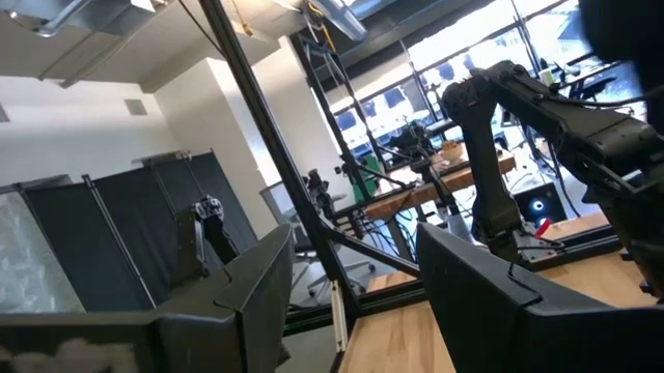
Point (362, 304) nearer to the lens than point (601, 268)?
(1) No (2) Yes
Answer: 1
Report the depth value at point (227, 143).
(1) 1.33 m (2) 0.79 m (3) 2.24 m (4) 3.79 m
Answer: 4
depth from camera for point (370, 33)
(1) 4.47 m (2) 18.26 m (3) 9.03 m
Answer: 1
